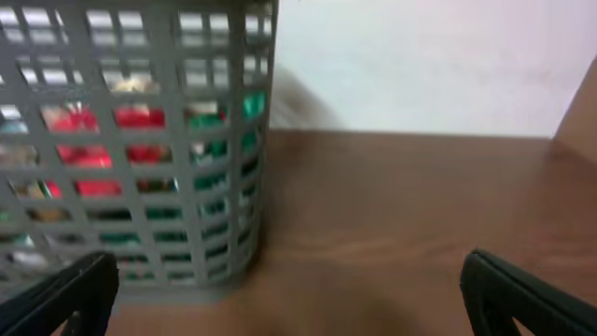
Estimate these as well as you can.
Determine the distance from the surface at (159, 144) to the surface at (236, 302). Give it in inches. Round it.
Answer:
7 in
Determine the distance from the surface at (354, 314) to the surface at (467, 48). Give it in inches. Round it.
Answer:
20 in
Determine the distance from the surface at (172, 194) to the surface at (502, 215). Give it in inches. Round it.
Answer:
16 in
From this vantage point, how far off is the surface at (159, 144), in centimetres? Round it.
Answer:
17 cm
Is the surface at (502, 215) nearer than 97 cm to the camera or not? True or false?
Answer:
True
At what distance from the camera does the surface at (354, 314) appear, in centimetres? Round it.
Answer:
27 cm
